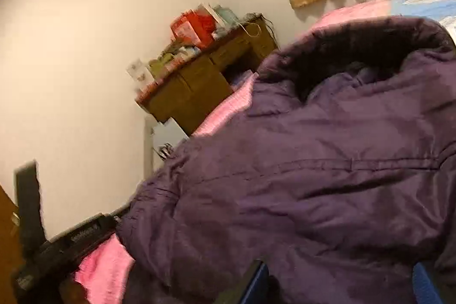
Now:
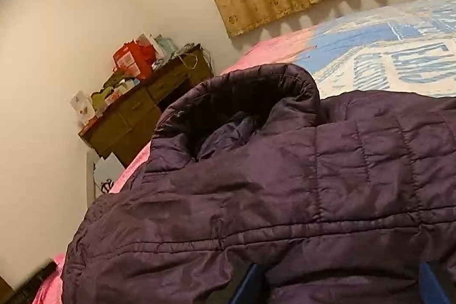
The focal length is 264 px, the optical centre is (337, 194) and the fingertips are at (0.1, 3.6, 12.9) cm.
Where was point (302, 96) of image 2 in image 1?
[443, 48]
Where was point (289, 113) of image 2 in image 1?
[430, 63]
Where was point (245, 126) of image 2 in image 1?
[366, 75]
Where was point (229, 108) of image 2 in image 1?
[341, 59]
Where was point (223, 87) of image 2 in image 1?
[339, 36]
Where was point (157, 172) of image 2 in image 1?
[262, 116]
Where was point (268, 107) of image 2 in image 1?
[397, 58]
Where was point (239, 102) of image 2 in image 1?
[355, 53]
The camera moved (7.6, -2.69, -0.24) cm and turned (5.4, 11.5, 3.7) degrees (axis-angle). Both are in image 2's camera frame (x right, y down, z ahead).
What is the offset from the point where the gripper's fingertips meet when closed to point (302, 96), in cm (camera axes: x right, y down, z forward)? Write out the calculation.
Same point in image 1: (443, 48)
Lens distortion: too large to triangulate
Depth ≈ 23.2 cm
Right of the camera ≈ -3.3 cm
Down from the camera ≈ -9.1 cm
From the fingertips = (right, down, depth) − fingertips = (-3.3, -9.1, 23.2) − (0.1, 3.6, 12.9) = (-3.4, -12.7, 10.3) cm
Between the fingers? no
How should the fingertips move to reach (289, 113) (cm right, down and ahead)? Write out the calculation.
Same point in image 1: (430, 63)
Lens distortion: too large to triangulate
Depth ≈ 22.2 cm
Right of the camera ≈ -4.2 cm
Down from the camera ≈ -7.1 cm
From the fingertips = (right, down, depth) − fingertips = (-4.2, -7.1, 22.2) − (0.1, 3.6, 12.9) = (-4.3, -10.7, 9.3) cm
Between the fingers? no
